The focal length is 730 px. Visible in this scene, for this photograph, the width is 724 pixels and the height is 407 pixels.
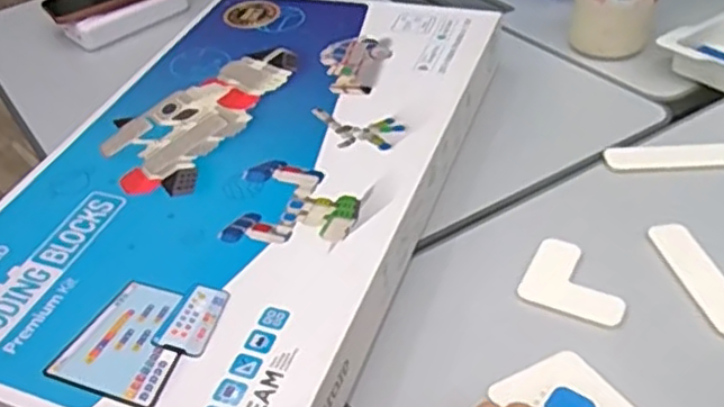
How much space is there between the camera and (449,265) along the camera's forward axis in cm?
56.2

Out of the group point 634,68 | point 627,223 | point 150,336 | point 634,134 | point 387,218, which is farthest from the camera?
point 634,68

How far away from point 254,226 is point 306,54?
0.250 m

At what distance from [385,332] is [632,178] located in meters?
0.258

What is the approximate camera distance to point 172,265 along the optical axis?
479mm

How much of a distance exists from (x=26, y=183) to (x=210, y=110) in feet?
0.551

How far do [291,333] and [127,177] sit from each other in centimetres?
21.7

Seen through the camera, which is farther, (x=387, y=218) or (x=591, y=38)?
(x=591, y=38)

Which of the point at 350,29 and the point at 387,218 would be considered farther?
the point at 350,29

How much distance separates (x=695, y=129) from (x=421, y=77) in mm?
236

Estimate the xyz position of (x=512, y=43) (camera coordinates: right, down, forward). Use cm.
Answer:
(14.5, -15.8, 78.6)

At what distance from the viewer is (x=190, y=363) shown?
41.9cm

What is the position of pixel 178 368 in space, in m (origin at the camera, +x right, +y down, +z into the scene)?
(-0.108, 0.097, 0.416)

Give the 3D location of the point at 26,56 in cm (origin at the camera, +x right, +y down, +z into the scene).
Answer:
(-40.9, -18.1, 86.4)

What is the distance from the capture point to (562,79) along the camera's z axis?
2.476ft

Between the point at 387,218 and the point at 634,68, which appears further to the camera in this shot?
the point at 634,68

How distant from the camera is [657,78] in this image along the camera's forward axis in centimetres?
76.3

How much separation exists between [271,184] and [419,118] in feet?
0.456

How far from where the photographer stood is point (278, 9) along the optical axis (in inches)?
30.86

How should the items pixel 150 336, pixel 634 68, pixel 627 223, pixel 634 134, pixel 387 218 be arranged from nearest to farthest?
pixel 150 336 → pixel 387 218 → pixel 627 223 → pixel 634 134 → pixel 634 68

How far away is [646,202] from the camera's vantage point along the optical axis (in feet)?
1.994

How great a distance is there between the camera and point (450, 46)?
0.710 m

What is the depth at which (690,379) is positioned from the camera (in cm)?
48.6
